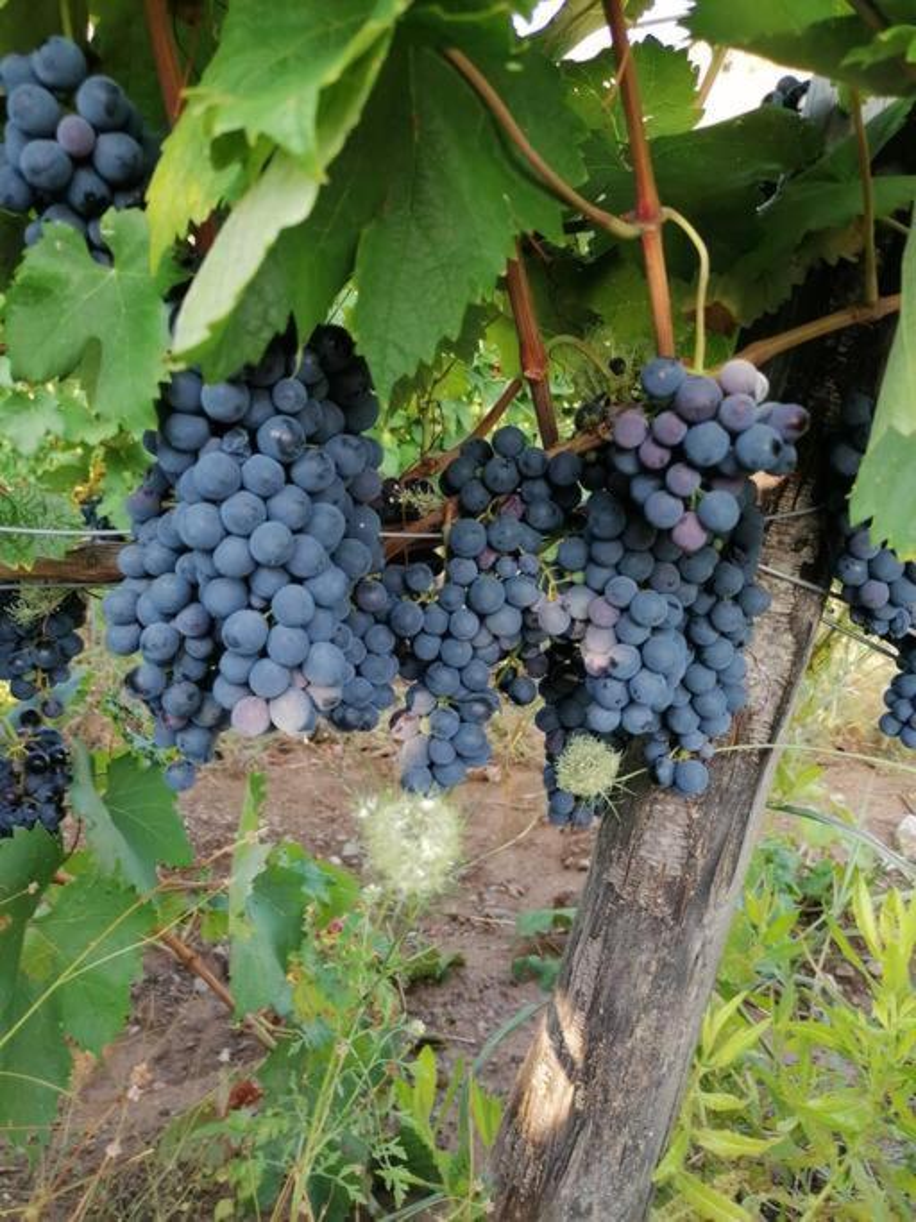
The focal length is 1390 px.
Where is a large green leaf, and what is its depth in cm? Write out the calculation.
Position in the image: (448, 208)
Edges: (376, 383), (523, 58)
Apparent span = sqrt((523 - 376)**2 + (383 - 58)**2) = 357 px
Real span ~ 12.7 cm
Distance = focal length * real span / apparent span = 1390 * 12.7 / 357 = 49.4 cm
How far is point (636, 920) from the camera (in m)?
0.72
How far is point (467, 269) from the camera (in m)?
0.50
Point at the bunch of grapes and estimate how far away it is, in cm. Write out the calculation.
Position in the image: (254, 553)
Edges: (186, 786), (322, 328)
Apparent span = sqrt((322 - 186)**2 + (786 - 328)**2) = 478 px
Real span ~ 17.4 cm
Distance = focal length * real span / apparent span = 1390 * 17.4 / 478 = 50.6 cm
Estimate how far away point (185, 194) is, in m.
0.44
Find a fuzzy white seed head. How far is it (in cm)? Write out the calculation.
Position in the image: (412, 841)
Edges: (380, 793), (441, 890)
Apparent span = sqrt((441 - 380)**2 + (890 - 793)**2) = 115 px
Real span ~ 5.4 cm
Distance = focal length * real span / apparent span = 1390 * 5.4 / 115 = 65.3 cm
